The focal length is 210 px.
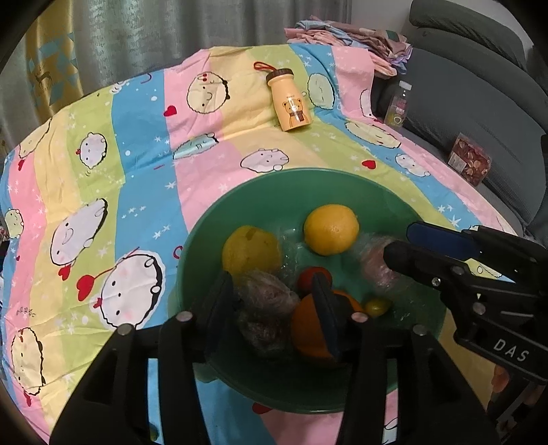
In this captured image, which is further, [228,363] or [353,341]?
[228,363]

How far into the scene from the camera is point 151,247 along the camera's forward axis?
9.31 inches

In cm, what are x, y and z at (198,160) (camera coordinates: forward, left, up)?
(35.9, 14.1, 11.7)

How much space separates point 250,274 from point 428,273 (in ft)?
0.425

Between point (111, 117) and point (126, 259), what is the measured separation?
0.305 metres

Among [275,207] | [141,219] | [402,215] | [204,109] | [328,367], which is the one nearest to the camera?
[328,367]

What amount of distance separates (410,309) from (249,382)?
0.452 ft

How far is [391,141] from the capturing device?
0.442 m

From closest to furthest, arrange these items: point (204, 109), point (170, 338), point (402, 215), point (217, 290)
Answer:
1. point (170, 338)
2. point (217, 290)
3. point (402, 215)
4. point (204, 109)

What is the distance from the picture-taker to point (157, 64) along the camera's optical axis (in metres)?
0.530

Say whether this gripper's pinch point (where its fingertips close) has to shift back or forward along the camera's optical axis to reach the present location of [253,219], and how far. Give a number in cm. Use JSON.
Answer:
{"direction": "forward", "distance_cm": 8.0}

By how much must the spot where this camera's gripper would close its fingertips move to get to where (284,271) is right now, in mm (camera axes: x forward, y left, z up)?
(71, -10, -12)

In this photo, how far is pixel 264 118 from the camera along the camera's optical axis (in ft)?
1.454

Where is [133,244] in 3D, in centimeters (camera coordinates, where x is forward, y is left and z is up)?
(23.9, 19.4, -2.9)

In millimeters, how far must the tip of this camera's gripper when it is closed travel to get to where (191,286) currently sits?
62

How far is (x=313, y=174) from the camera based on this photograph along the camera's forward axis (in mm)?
206

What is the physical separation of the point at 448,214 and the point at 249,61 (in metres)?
0.517

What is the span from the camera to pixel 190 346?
0.211 feet

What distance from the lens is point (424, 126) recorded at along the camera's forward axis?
0.479 metres

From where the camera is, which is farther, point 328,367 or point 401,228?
point 401,228

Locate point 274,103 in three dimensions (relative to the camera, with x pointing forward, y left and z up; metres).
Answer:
(0.398, 0.000, 0.258)

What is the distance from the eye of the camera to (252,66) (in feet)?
1.240

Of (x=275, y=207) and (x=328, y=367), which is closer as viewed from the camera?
(x=328, y=367)

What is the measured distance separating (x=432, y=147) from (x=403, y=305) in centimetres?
58.6

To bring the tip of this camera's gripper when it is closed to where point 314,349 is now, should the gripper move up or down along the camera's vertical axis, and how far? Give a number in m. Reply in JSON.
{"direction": "down", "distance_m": 0.052}

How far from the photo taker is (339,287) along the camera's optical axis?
0.201 meters
